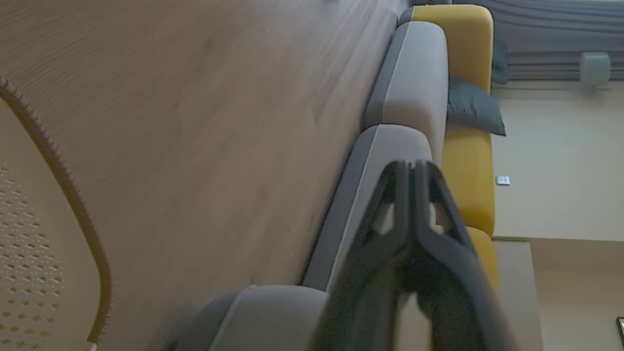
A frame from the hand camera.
Prompt: Does the camera see the point at <577, 200> at a greater distance than the point at <219, 342>? Write 1 for yes and 0 for no.
Response: 1

Prompt: Depth of the point at <353, 85> from the viewer? In m, please. Number only.
Response: 2.02

Prompt: From where this photo was taken, how far away is the point at <167, 92>? In m, please. Number only.
Response: 0.86

Prompt: depth from camera for the point at <312, 260>
In m, please. Number only.
Response: 1.53

Prompt: In terms of depth, which comes first from the camera: the point at <56, 9> or the point at <554, 114>?
Response: point at <56, 9>

Prompt: Estimate how far the point at <56, 9> lies from the point at <554, 114> in the physical scene. In m, please. Number only.
Response: 3.60

